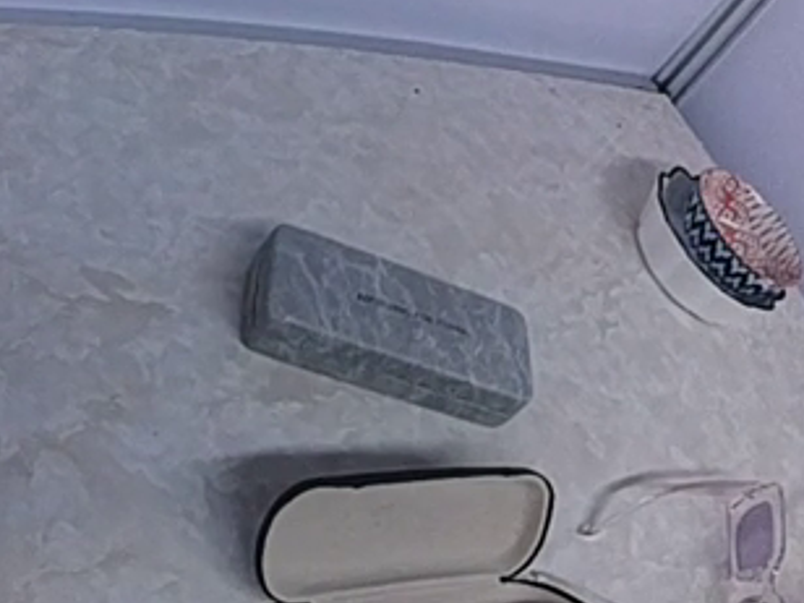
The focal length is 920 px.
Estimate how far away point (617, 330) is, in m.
0.63
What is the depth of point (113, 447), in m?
0.40
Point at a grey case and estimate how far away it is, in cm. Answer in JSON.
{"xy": [332, 309], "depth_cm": 46.6}
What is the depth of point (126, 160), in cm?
51.1
